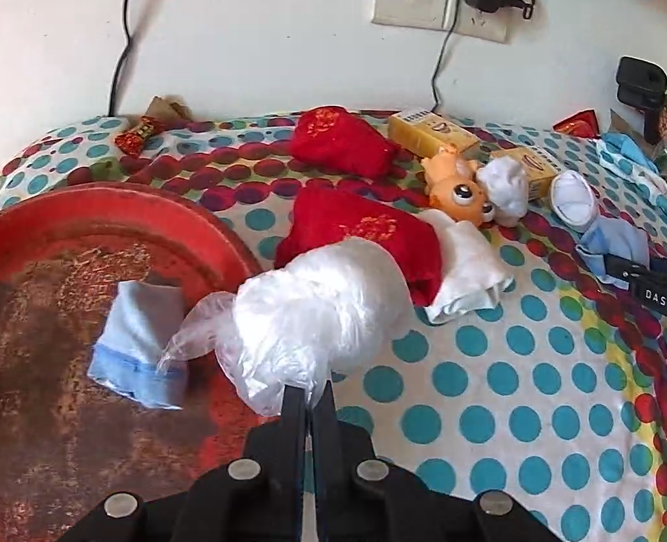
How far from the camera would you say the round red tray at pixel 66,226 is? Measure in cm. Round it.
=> 28 cm.
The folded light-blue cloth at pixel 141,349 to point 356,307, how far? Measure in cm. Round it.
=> 13 cm.
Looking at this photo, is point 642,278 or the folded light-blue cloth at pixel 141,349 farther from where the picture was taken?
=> Point 642,278.
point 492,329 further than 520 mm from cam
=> No.
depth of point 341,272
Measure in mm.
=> 119 mm.
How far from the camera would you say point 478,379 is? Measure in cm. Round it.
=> 24 cm.
